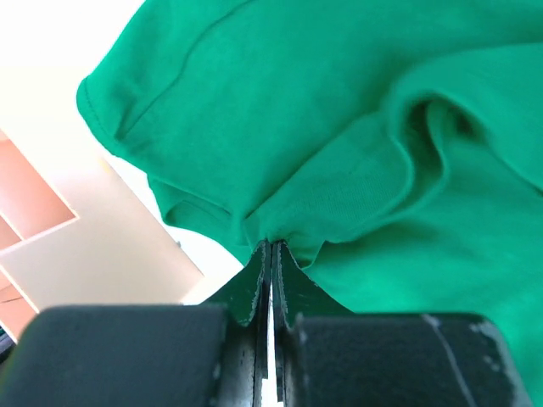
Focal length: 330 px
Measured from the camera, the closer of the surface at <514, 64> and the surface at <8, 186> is the surface at <514, 64>.
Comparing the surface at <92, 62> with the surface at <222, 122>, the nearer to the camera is the surface at <222, 122>.
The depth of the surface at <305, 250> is 152 mm.
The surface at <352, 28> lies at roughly 121 mm from the camera.
